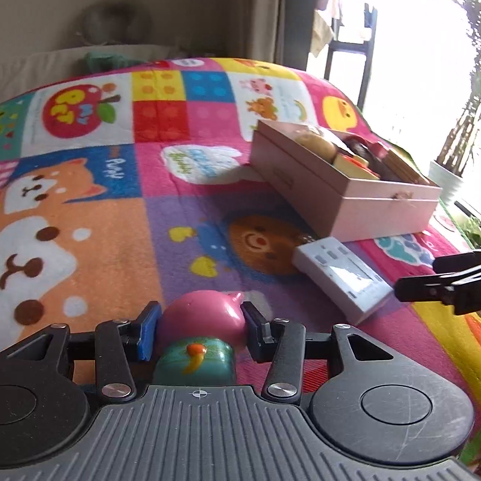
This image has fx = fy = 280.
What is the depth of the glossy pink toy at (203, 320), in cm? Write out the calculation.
Actual span ≈ 3.9 cm
Edge pixels: (158, 323), (244, 319)
Apparent span = √((244 − 158)² + (323 − 319)²) = 86 px
Depth = focal length × actual span ÷ apparent span = 280 × 3.9 ÷ 86 = 12.7 cm
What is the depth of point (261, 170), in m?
0.365
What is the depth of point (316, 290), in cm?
20.2
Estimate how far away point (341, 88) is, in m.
2.561
